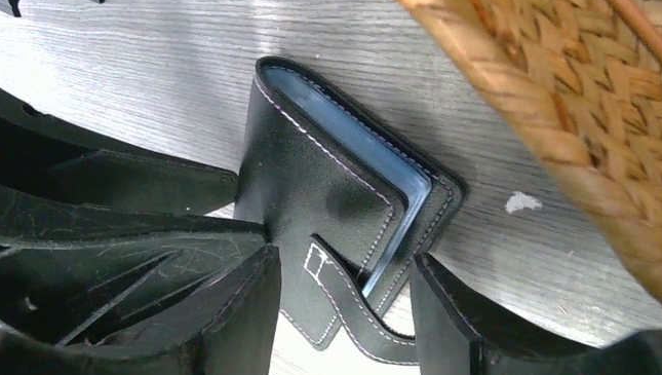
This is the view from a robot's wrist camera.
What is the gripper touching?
The gripper's fingers appear to be touching a folded black wallet or card holder.
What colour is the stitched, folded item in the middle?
It is black, with pale stitching along its edges.
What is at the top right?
Part of a woven wicker item
How much distance separates the camera from the spot at 161,222, in cm?
~14.7cm.
